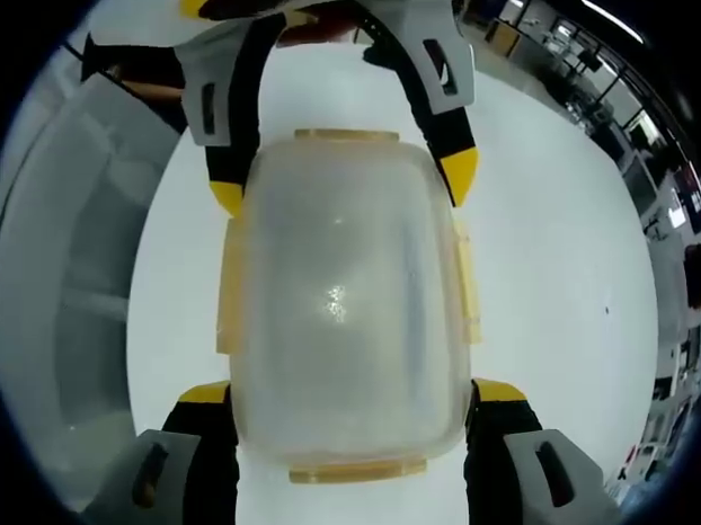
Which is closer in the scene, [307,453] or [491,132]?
[307,453]

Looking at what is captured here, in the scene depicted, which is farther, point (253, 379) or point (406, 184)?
point (406, 184)

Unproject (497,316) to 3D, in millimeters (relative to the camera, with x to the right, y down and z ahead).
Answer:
(127, 45, 174)

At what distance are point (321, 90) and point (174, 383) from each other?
347 millimetres

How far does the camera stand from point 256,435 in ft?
0.25

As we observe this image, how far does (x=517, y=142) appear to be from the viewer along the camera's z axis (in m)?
0.26

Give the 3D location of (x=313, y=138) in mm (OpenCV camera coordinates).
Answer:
(-22, -74, 127)

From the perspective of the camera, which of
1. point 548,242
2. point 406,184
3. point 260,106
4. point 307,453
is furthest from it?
point 260,106

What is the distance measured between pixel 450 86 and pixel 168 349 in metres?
0.25

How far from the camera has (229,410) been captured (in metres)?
0.07

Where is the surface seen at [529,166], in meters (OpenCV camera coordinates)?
(0.246, -0.136, 0.242)

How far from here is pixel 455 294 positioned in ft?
0.34

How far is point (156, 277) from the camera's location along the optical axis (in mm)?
158

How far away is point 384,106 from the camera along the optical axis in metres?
0.24

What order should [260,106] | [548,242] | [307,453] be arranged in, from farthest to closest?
[260,106] > [548,242] > [307,453]

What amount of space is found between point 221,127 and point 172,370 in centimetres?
17.7

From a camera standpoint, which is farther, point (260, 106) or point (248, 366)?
point (260, 106)

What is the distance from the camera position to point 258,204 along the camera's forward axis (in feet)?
0.38

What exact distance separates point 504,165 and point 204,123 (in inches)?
11.96

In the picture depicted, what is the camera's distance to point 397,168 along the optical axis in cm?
12.5

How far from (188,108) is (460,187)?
148 millimetres

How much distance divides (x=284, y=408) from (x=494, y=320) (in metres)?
0.17

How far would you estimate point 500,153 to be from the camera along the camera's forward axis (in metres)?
0.24
